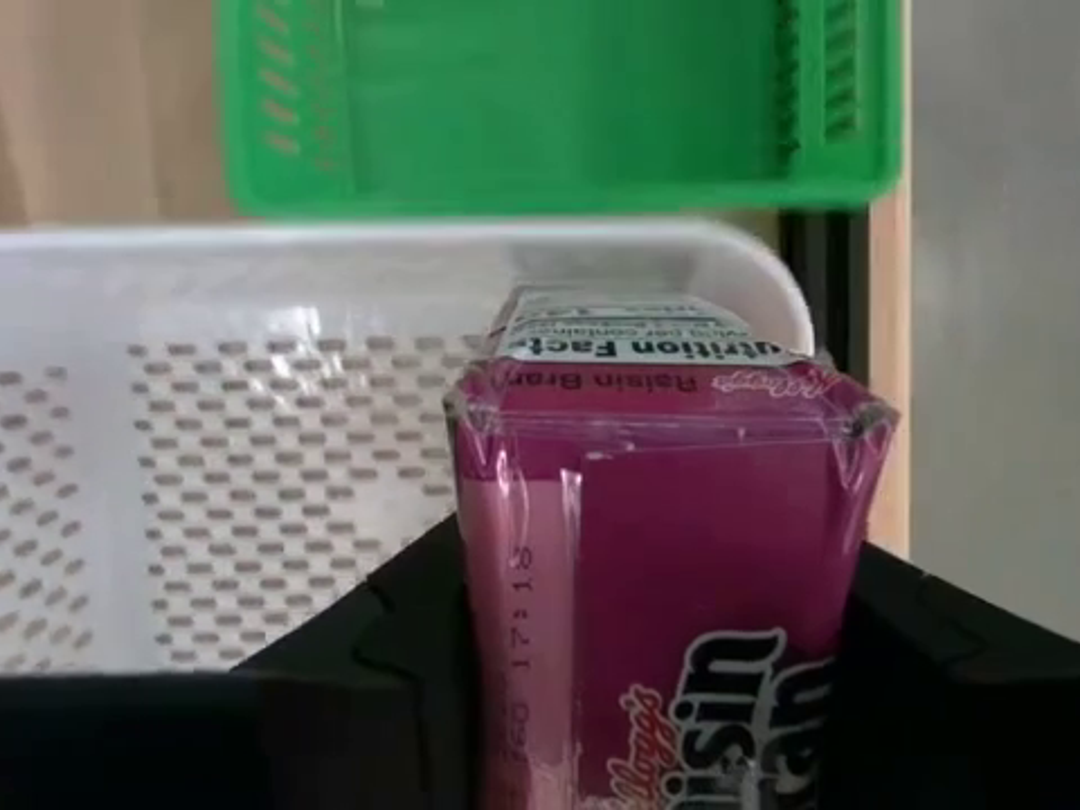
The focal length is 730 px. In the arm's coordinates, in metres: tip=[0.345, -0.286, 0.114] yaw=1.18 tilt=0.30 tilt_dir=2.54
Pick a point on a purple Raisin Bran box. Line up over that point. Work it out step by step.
Purple Raisin Bran box: at (662, 588)
Where the gripper would land: (639, 528)
Offset right in the image: about -0.004 m
Offset up in the image: about 0.005 m (as if seen from straight overhead; perspective puts the point's pixel below the landing spot)
Image right, in the arm's axes = (cos(yaw), sin(yaw)) = (cos(1.18), sin(1.18)) = (0.381, 0.925)
Image up, in the arm's axes = (-sin(yaw), cos(yaw)) = (-0.925, 0.381)
Move = offset right * image right + offset up * image up = -0.004 * (0.381, 0.925) + 0.005 * (-0.925, 0.381) = (-0.006, -0.002) m
Goal = tip + move = (0.345, -0.286) + (-0.006, -0.002) = (0.339, -0.288) m
Length of the move = sqrt((-0.006)^2 + (-0.002)^2) = 0.006 m
Lined up before the move (within 0.02 m)? 0.006 < 0.02, so yes
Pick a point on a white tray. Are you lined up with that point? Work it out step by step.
White tray: at (145, 451)
Where the gripper would land: (639, 528)
Offset right in the image: about -0.130 m
Offset up in the image: about -0.003 m
Image right, in the arm's axes = (cos(yaw), sin(yaw)) = (cos(1.18), sin(1.18)) = (0.381, 0.925)
Image up, in the arm's axes = (-sin(yaw), cos(yaw)) = (-0.925, 0.381)
Move = offset right * image right + offset up * image up = -0.130 * (0.381, 0.925) + (-0.003) * (-0.925, 0.381) = (-0.047, -0.121) m
Goal = tip + move = (0.345, -0.286) + (-0.047, -0.121) = (0.298, -0.407) m
Length of the move = sqrt((-0.047)^2 + (-0.121)^2) = 0.130 m
Lined up (within 0.02 m)? 0.130 >= 0.02, so no
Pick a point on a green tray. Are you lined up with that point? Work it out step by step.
Green tray: at (550, 102)
Where the gripper would land: (639, 528)
Offset right in the image: about -0.009 m
Offset up in the image: about 0.101 m
Image right, in the arm's axes = (cos(yaw), sin(yaw)) = (cos(1.18), sin(1.18)) = (0.381, 0.925)
Image up, in the arm's axes = (-sin(yaw), cos(yaw)) = (-0.925, 0.381)
Move = offset right * image right + offset up * image up = -0.009 * (0.381, 0.925) + 0.101 * (-0.925, 0.381) = (-0.097, 0.030) m
Goal = tip + move = (0.345, -0.286) + (-0.097, 0.030) = (0.248, -0.256) m
Length of the move = sqrt((-0.097)^2 + 0.030^2) = 0.102 m
Lined up (within 0.02 m)? 0.102 >= 0.02, so no
